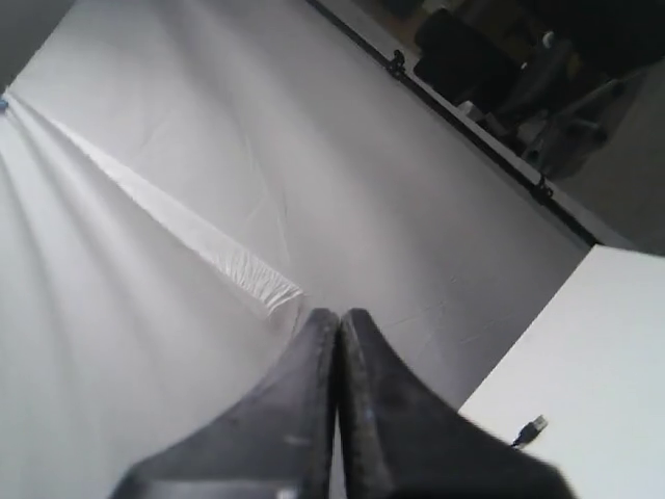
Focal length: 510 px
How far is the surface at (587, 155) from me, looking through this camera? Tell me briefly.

Estimated at 240.7 centimetres.

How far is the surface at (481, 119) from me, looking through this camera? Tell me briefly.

Estimated at 260.6 centimetres.

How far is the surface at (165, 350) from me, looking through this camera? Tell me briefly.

Estimated at 103.1 centimetres.

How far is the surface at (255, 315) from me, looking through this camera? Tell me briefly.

Estimated at 105.0 centimetres.

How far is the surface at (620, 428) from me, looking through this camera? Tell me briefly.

Estimated at 43.2 centimetres.

